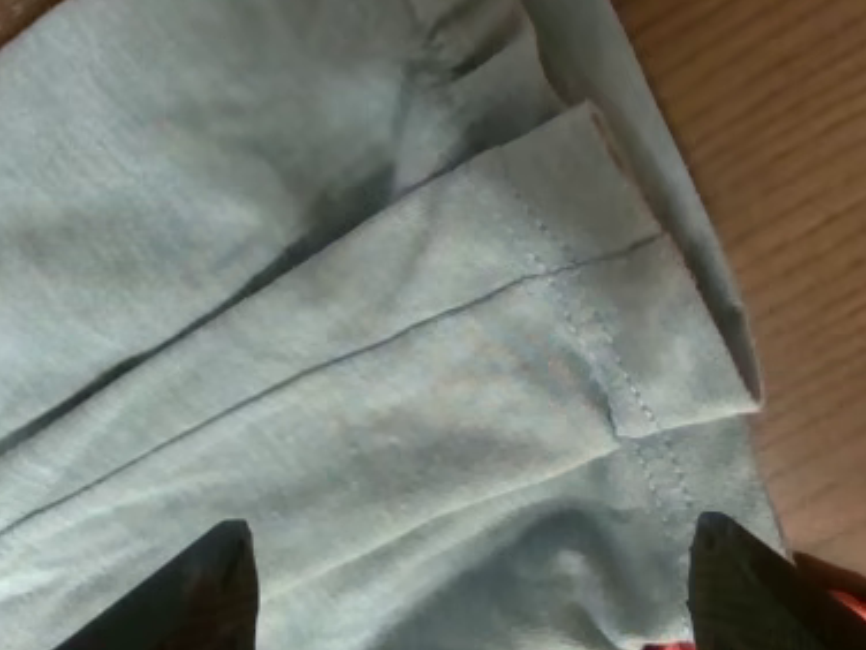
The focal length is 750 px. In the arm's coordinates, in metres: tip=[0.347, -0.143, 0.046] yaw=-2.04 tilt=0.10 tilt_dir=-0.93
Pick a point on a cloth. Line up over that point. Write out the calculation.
Cloth: pixel (247, 270)
Spot straight below the gripper: (456, 394)
Error right in the picture ≈ -0.038 m
Error up in the picture ≈ 0.024 m
Picture right, in the arm's axes = (cos(yaw), sin(yaw)) = (cos(-2.04), sin(-2.04)) = (-0.452, -0.892)
Picture up, in the arm's axes = (-sin(yaw), cos(yaw)) = (0.892, -0.452)
Move = error right × picture right + error up × picture up = -0.038 × (-0.452, -0.892) + 0.024 × (0.892, -0.452) = (0.039, 0.023) m
Goal = tip + move = (0.347, -0.143) + (0.039, 0.023) = (0.386, -0.120) m
Distance to move = √(0.039² + 0.023²) = 0.045 m
Lined up before the move (within 0.02 m)? 0.045 ≥ 0.02, so no
